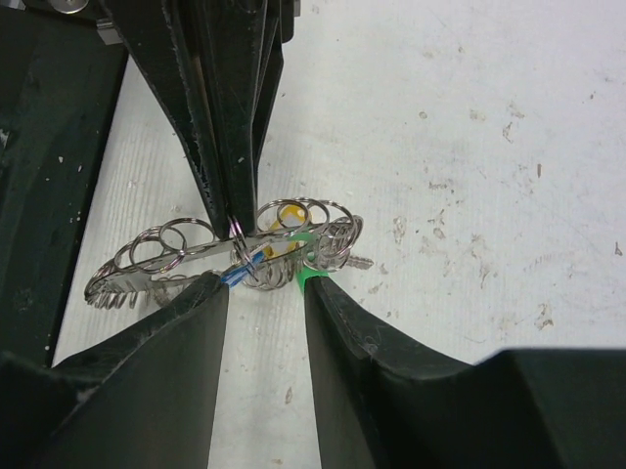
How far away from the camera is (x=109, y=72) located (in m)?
0.30

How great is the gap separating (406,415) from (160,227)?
0.27 metres

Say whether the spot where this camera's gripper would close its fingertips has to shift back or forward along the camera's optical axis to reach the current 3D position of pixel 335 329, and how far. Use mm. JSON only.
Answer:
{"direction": "back", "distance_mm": 53}

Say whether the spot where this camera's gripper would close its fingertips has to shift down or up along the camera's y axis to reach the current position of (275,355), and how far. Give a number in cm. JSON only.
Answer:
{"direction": "down", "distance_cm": 6.5}

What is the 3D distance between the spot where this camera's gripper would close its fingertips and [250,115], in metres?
0.06

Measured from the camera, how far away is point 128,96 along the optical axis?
1.004ft

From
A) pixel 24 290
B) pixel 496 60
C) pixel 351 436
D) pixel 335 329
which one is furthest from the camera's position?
pixel 496 60

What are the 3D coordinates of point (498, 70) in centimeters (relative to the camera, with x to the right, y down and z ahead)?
(16.2, -14.4, 38.8)

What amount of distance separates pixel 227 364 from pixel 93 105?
0.21 m

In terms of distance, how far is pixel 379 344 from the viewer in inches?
3.45

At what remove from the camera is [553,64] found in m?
0.40

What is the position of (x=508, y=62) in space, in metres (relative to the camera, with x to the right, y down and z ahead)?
(0.172, -0.154, 0.393)

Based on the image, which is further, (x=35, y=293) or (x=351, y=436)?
(x=35, y=293)

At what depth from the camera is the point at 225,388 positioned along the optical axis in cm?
28.0

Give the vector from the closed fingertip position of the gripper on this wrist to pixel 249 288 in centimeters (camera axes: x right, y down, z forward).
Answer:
(-2.8, 2.0, 15.0)

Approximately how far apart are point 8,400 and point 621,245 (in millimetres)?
446

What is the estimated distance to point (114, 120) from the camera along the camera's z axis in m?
0.30

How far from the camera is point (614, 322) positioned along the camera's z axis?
36.0 cm

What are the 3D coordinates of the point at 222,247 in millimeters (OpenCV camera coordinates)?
(-34, 5, 159)

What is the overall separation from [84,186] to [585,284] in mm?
395

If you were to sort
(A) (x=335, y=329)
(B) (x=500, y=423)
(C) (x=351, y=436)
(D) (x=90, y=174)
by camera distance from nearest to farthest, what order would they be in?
(B) (x=500, y=423)
(C) (x=351, y=436)
(A) (x=335, y=329)
(D) (x=90, y=174)

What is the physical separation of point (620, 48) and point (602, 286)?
0.23 meters

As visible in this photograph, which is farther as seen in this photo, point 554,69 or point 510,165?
point 554,69

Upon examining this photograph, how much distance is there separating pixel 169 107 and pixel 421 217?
0.25 meters

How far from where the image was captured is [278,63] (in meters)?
0.17

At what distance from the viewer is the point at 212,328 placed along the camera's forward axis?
4.67 inches

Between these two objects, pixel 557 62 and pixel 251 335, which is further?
pixel 557 62
